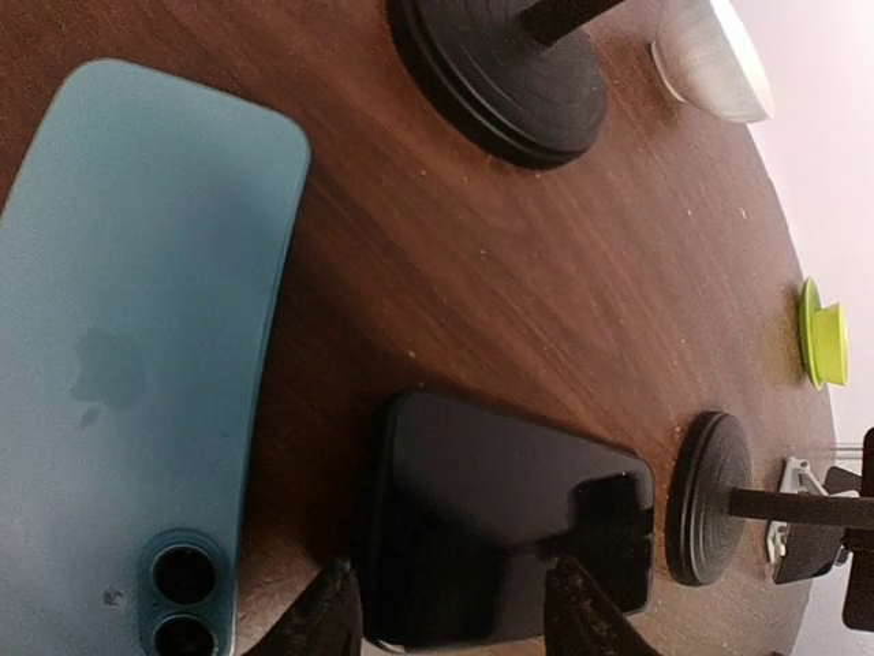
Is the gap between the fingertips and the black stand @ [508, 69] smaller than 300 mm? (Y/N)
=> Y
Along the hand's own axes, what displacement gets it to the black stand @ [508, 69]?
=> right 1.9 cm / up 11.6 cm / forward 11.1 cm
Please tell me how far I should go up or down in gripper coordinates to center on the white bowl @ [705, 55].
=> up 16.1 cm
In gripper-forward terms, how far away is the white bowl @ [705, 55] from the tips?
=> about 21.7 cm
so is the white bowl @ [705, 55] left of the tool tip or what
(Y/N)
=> N
